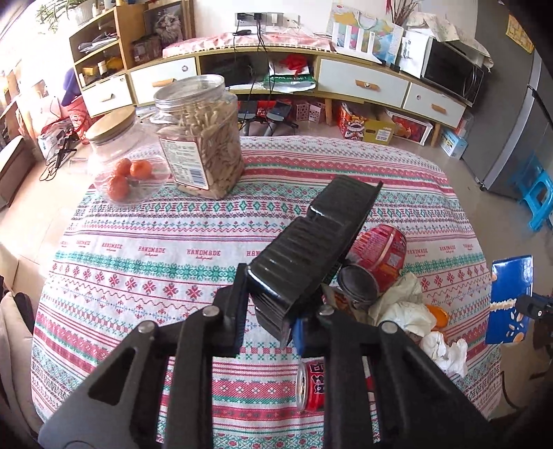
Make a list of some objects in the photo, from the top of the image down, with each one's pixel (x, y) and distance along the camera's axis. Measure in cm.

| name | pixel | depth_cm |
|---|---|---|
| clear jar of peanuts | [199, 139] | 20.6 |
| orange fruit | [123, 167] | 25.5 |
| orange fruit | [140, 169] | 28.8 |
| orange fruit | [118, 187] | 26.9 |
| red soda can | [381, 250] | 18.5 |
| red soda can | [310, 380] | 12.2 |

